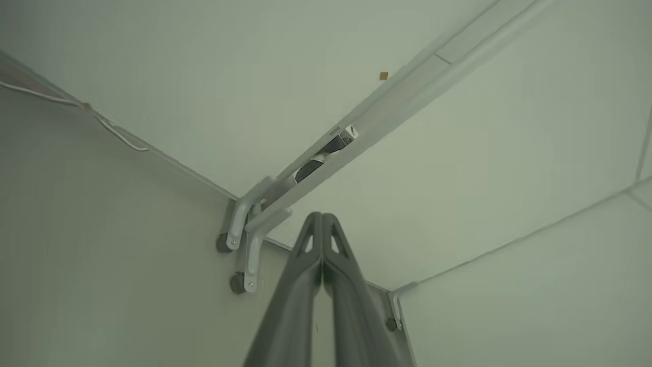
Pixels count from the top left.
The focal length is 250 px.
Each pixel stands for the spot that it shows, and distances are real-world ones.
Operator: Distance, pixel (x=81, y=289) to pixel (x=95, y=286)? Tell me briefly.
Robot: 2.1 cm or so.
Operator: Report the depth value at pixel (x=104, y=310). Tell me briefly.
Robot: About 43.3 cm from the camera.
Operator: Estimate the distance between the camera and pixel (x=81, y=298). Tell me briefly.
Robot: It's about 42.0 cm away.
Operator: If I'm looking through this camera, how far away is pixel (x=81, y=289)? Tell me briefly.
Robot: It's roughly 42.7 cm from the lens.
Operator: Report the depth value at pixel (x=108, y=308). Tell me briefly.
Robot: I'd say 43.8 cm.
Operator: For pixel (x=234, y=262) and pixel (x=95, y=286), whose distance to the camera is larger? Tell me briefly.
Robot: Pixel (x=234, y=262).
